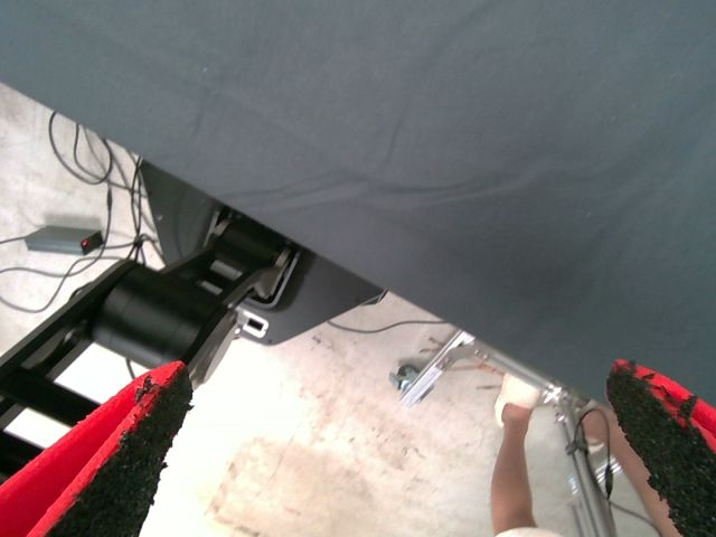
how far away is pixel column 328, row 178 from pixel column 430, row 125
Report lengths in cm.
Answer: 7.3cm
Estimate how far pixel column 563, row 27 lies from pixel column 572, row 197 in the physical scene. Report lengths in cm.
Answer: 9.6cm
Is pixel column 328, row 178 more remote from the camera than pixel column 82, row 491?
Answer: Yes
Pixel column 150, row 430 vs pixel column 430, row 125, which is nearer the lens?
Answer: Pixel column 150, row 430
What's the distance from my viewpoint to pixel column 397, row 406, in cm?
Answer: 123.9cm
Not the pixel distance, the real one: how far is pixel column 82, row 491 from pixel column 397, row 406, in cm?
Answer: 124.7cm
